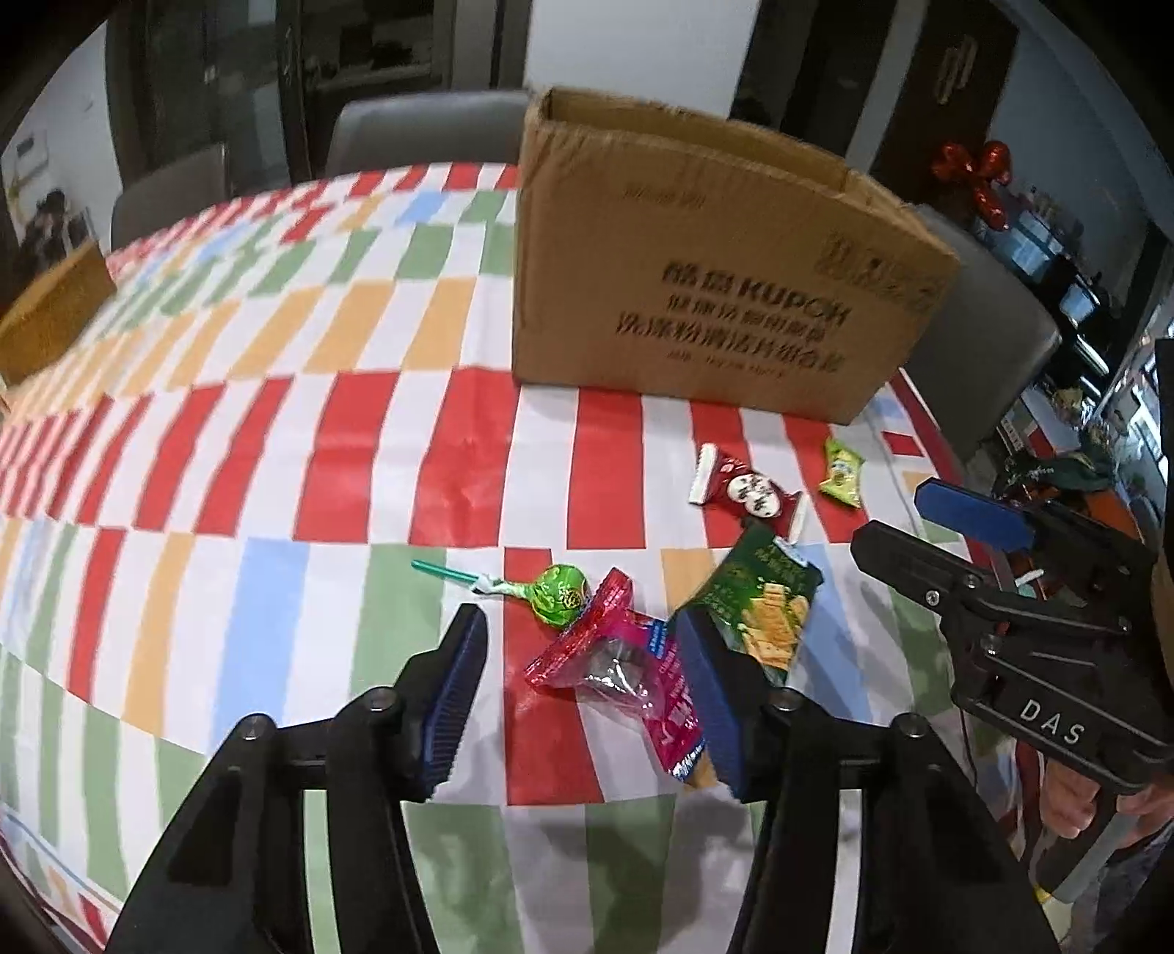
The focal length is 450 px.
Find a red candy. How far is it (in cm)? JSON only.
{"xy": [727, 481], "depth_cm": 21.6}
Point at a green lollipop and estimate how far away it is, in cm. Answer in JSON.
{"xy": [556, 597], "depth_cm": 16.8}
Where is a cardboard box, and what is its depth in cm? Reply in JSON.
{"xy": [695, 256], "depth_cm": 17.5}
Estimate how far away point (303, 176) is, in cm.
101.9
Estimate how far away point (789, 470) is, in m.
0.25
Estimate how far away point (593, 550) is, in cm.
20.5
